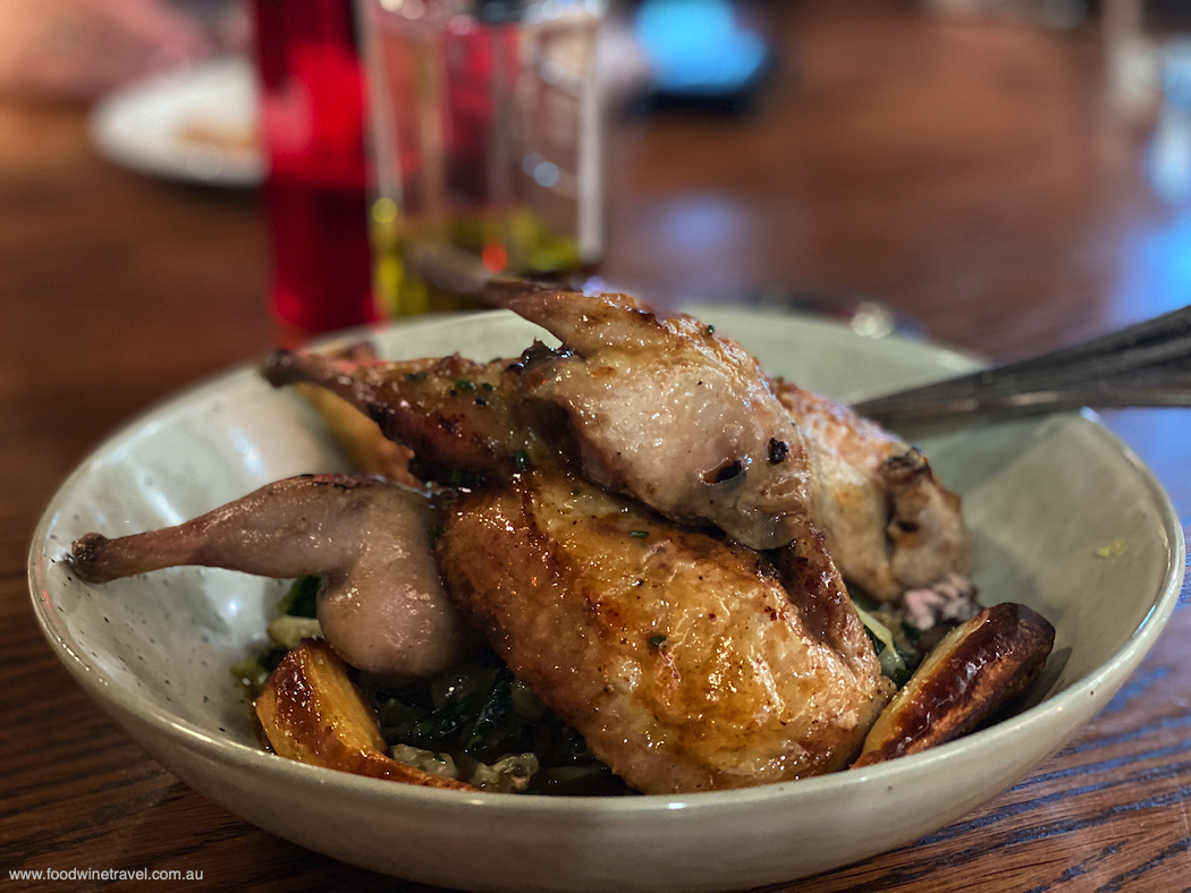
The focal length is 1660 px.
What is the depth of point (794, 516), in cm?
35.7
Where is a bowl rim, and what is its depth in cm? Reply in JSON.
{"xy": [577, 802], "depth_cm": 29.4}
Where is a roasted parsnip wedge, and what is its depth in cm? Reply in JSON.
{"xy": [330, 721], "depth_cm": 34.6}
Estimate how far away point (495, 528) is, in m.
0.35
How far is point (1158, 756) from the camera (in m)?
0.39
